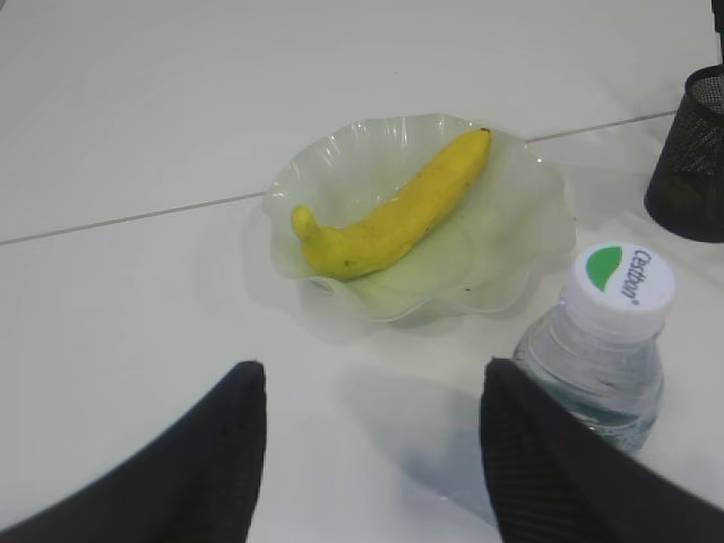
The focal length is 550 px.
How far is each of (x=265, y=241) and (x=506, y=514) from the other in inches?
14.66

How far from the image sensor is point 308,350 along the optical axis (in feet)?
1.24

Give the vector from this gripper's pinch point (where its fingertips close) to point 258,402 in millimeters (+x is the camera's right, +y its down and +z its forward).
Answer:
(-23, -6, -9)

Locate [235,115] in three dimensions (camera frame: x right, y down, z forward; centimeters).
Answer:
(-13.5, -14.6, 59.2)

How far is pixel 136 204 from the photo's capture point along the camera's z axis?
499 mm

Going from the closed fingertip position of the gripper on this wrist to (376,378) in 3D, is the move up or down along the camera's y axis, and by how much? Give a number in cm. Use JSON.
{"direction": "down", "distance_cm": 4.5}

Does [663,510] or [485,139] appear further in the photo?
[485,139]

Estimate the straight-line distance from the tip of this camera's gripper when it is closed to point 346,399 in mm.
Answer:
236

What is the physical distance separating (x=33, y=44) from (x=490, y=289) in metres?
0.69

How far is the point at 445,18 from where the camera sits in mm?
720

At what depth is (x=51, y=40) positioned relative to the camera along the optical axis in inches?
29.33

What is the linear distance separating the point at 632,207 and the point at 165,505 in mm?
461

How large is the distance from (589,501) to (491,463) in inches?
1.71

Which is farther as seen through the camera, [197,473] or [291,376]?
[291,376]

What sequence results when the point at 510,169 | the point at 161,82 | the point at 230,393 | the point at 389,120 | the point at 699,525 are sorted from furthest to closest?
the point at 161,82
the point at 389,120
the point at 510,169
the point at 230,393
the point at 699,525

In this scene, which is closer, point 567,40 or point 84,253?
point 84,253

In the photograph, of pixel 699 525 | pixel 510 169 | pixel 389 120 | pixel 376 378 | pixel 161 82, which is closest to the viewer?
pixel 699 525

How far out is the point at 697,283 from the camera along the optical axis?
15.60 inches

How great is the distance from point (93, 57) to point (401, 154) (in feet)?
1.53

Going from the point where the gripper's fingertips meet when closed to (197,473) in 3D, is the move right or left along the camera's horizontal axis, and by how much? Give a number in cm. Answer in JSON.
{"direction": "left", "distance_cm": 2.6}

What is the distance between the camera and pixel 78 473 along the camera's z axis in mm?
327

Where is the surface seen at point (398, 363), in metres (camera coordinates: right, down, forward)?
(0.024, 0.073, 0.365)

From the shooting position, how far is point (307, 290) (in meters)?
0.41

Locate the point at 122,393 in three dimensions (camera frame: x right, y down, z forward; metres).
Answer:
(-0.156, 0.091, 0.363)

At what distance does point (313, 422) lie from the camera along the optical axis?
0.34m

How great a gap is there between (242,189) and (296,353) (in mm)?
191

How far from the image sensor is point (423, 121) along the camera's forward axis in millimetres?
465
